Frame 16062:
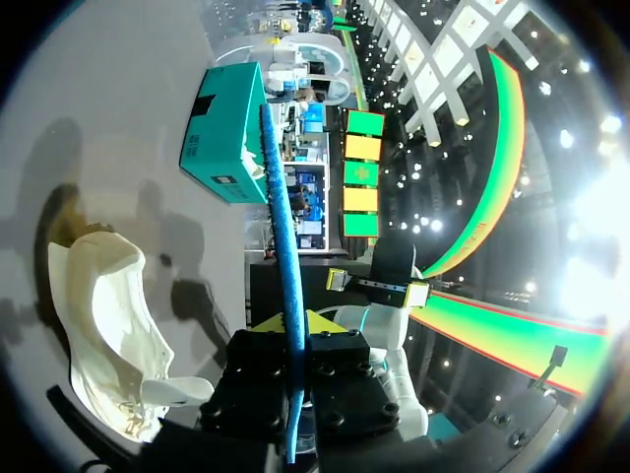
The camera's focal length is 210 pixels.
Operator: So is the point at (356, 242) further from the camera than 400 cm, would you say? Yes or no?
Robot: yes
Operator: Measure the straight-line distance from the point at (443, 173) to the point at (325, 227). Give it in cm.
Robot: That's roughly 397 cm.
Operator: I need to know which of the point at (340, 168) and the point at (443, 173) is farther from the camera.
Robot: The farther one is the point at (340, 168).
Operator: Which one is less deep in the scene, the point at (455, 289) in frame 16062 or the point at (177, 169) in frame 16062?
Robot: Pretty sure it's the point at (177, 169) in frame 16062.
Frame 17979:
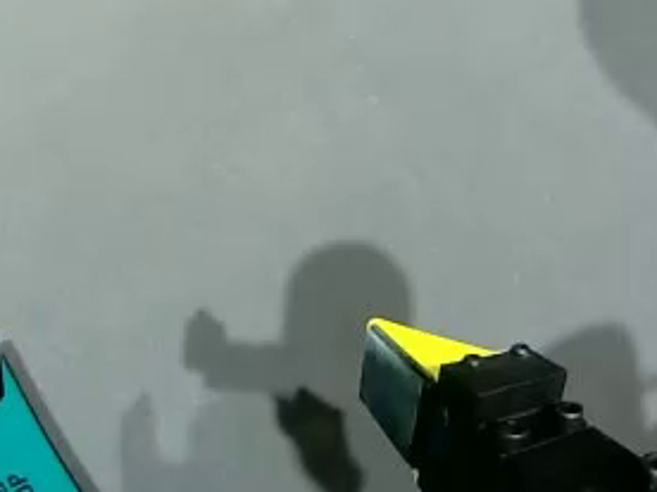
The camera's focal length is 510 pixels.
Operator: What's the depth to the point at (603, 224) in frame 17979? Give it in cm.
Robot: The camera is 31 cm from the point at (603, 224) in frame 17979.
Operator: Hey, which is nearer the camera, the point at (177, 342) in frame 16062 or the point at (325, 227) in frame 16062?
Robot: The point at (177, 342) in frame 16062 is closer to the camera.
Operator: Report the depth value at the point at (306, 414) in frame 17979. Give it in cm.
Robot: I'd say 28 cm.
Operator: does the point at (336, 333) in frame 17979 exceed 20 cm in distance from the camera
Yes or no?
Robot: yes
